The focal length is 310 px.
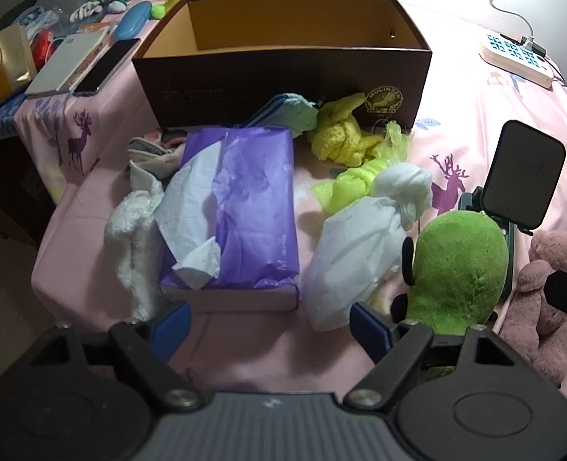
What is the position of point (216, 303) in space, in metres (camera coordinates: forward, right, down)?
(0.231, -0.051, 0.056)

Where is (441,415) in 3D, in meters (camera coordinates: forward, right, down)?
(0.050, 0.033, 0.038)

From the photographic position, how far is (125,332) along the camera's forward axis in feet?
0.279

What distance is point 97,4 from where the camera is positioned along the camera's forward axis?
63.8 centimetres

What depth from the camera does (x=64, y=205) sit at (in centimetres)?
44.9

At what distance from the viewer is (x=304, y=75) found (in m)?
0.288

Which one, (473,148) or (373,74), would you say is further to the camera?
(473,148)

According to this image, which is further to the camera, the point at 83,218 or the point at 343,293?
the point at 83,218

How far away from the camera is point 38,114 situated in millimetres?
474

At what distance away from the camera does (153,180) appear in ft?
0.934

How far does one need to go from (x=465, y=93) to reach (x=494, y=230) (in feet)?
1.008

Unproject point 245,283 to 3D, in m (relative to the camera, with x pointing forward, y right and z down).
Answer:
(0.204, -0.025, 0.035)

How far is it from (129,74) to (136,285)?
435mm

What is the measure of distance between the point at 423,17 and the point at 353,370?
0.703m

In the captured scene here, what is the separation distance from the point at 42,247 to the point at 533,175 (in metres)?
0.576

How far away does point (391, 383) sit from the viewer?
0.066 meters

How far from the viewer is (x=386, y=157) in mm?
280

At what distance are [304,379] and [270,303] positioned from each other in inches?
2.65

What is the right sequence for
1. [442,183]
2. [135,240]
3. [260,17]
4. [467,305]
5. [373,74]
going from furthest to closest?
1. [260,17]
2. [442,183]
3. [373,74]
4. [135,240]
5. [467,305]

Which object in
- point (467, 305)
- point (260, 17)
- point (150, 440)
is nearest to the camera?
point (150, 440)

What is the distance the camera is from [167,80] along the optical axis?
30.0 cm

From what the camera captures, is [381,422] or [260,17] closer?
[381,422]

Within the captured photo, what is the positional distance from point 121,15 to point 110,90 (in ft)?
1.298
